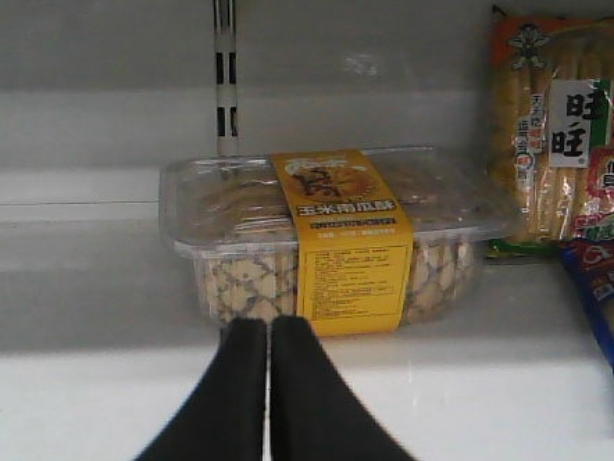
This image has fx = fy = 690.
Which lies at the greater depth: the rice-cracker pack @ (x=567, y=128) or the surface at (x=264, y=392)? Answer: rice-cracker pack @ (x=567, y=128)
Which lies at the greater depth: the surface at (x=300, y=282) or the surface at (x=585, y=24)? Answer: surface at (x=585, y=24)
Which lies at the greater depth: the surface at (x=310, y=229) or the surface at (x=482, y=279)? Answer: surface at (x=482, y=279)
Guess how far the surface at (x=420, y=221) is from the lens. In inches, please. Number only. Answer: 17.4
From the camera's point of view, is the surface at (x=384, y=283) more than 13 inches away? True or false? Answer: true
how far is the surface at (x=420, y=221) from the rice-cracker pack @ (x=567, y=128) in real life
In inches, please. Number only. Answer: 7.5
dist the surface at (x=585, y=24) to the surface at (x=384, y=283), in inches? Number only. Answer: 11.2
